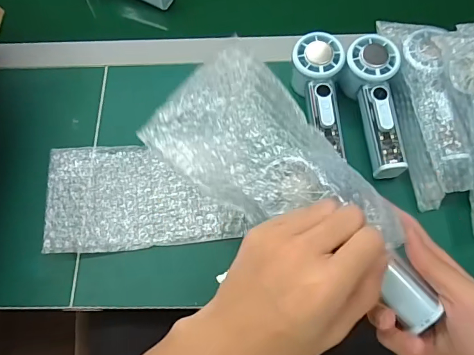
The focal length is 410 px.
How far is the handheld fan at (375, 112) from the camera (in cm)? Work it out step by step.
Endpoints: (367, 34), (377, 179)
Actual span ≈ 16.4 cm
Span in the image = sqrt((377 - 367)^2 + (179 - 34)^2) = 145 px
Distance = focal length * actual span / span in the image = 410 * 16.4 / 145 = 46.4 cm
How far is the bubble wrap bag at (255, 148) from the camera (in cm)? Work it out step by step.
Endpoints: (207, 62), (395, 248)
Actual span ≈ 20.1 cm
Span in the image = sqrt((395 - 207)^2 + (248 - 62)^2) = 264 px
Distance = focal length * actual span / span in the image = 410 * 20.1 / 264 = 31.2 cm
